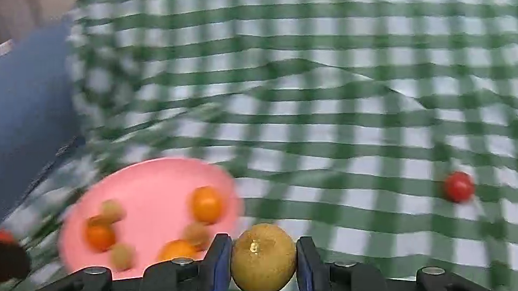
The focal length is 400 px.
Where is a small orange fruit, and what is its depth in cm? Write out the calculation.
Position in the image: (205, 202)
Edges: (190, 204), (223, 204)
Size in the image = 223 − 190 = 33 px
Physical size ≈ 3.5 cm
Distance = focal length × physical size ÷ size in the image = 400 × 3.5 ÷ 33 = 42.4 cm
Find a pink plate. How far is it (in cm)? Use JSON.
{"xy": [152, 190], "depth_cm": 45.9}
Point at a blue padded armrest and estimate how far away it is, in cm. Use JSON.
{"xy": [16, 123], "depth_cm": 43.6}
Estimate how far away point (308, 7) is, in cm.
62.4
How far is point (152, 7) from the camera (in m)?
0.663
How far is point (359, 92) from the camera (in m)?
0.546
